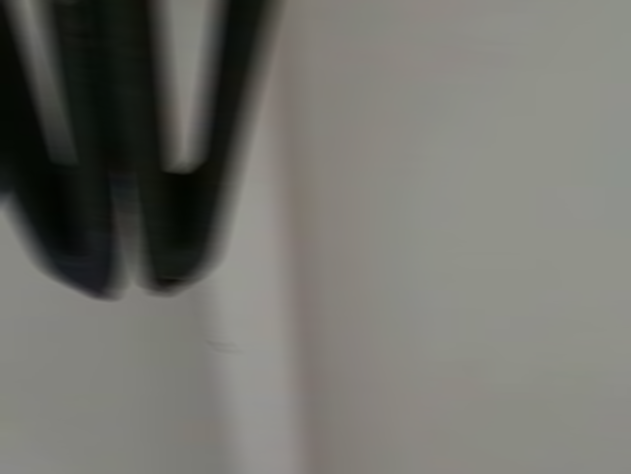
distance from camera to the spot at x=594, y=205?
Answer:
The spot at x=594, y=205 lies at roughly 26.5 centimeters from the camera.
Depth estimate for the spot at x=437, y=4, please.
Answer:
By my estimate, the spot at x=437, y=4 is 22.2 centimeters from the camera.
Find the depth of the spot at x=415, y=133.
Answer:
The depth at the spot at x=415, y=133 is 24.4 centimeters.
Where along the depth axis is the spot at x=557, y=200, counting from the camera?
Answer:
By my estimate, the spot at x=557, y=200 is 26.3 centimeters from the camera.
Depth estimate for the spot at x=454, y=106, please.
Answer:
The spot at x=454, y=106 is at a depth of 24.0 centimeters.
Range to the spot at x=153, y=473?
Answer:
The camera is separated from the spot at x=153, y=473 by 35.6 centimeters.
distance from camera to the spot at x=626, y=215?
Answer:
The range from the camera to the spot at x=626, y=215 is 26.8 centimeters.
